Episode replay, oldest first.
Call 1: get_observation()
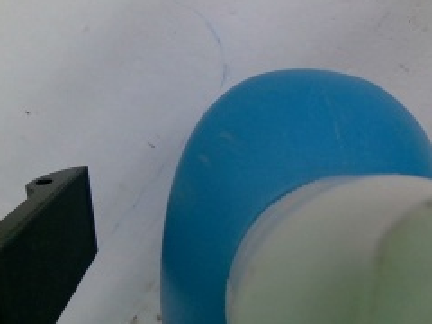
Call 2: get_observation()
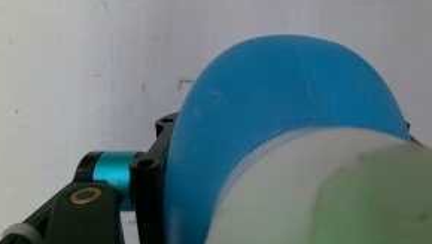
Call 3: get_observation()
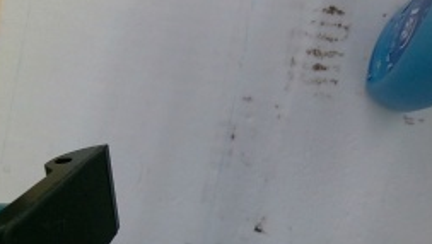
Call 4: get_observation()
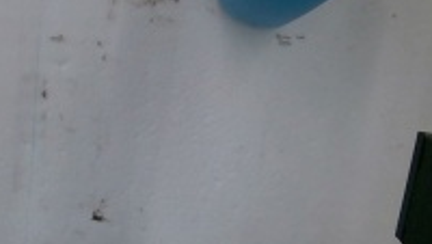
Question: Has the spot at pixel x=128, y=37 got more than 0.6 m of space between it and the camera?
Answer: no

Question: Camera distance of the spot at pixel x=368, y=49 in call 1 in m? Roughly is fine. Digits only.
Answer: 0.23

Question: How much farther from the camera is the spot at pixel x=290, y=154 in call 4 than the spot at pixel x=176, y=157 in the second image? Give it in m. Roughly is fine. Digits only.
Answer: 0.18

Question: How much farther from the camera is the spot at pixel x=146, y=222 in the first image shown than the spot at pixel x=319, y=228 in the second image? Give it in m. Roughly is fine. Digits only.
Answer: 0.17

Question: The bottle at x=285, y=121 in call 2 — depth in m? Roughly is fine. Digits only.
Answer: 0.08

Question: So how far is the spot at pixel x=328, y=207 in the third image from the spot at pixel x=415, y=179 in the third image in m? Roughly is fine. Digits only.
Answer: 0.07

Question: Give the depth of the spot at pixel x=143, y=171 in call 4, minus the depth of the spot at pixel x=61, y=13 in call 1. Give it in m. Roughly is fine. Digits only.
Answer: 0.04

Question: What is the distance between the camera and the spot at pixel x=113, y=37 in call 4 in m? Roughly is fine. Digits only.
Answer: 0.26

